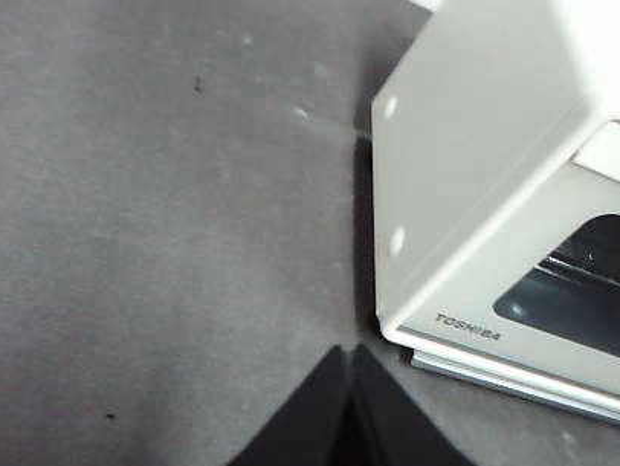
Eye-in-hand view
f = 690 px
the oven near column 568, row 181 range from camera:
286 millimetres
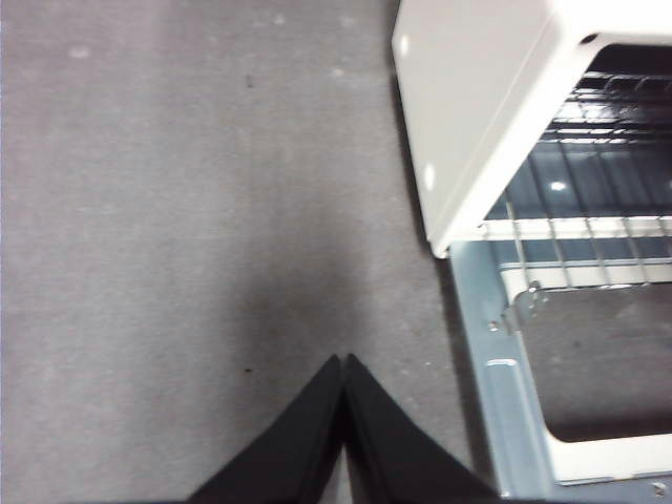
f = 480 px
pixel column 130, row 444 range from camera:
272 millimetres
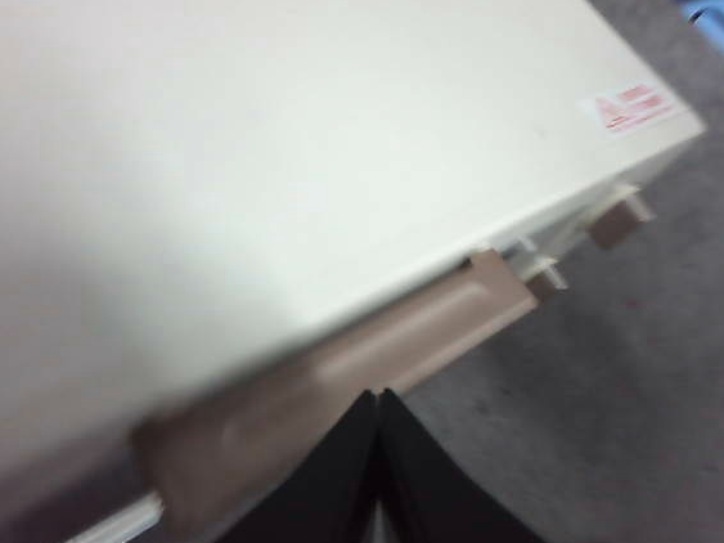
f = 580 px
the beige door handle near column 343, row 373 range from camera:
171 millimetres
